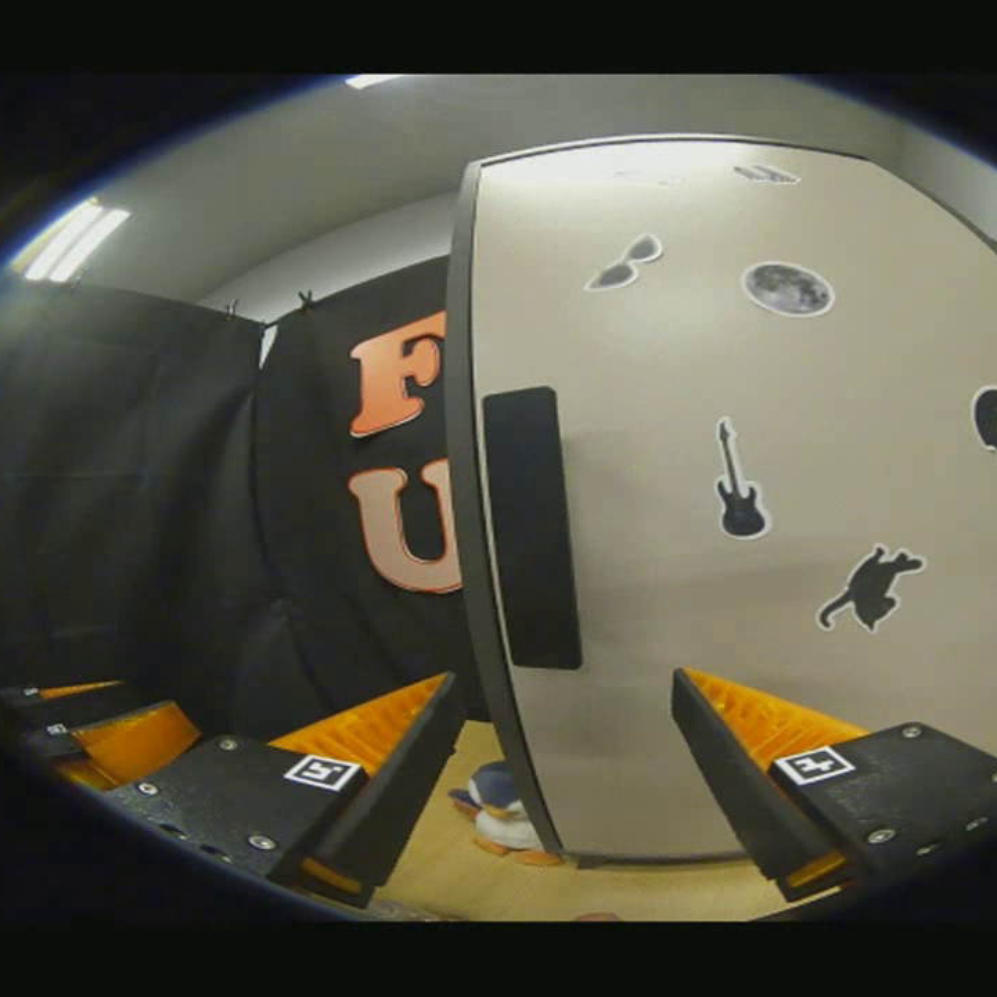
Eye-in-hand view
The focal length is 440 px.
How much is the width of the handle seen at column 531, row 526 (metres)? ~0.033 m
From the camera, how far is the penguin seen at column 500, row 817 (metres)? ~0.366 m
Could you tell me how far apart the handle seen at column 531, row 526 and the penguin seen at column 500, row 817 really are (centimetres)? ~42.0 cm
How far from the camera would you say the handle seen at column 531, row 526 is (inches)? ~7.1 in
